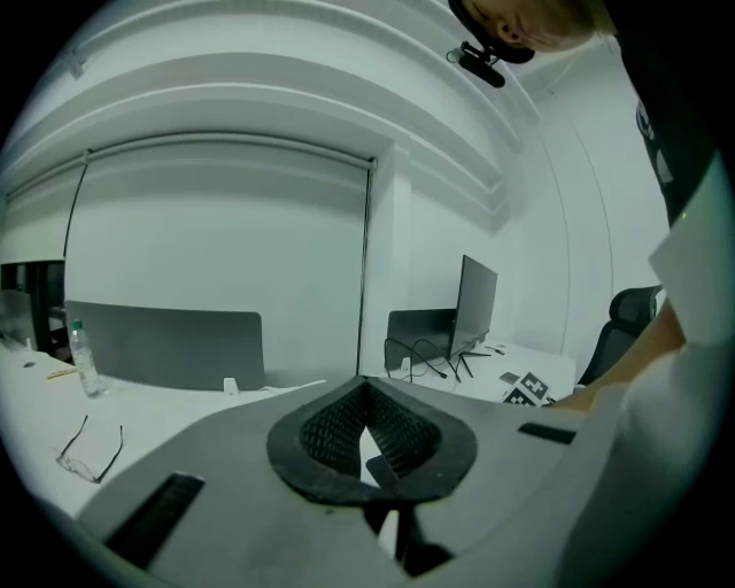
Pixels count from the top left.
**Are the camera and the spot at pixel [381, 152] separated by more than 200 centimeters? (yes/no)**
no

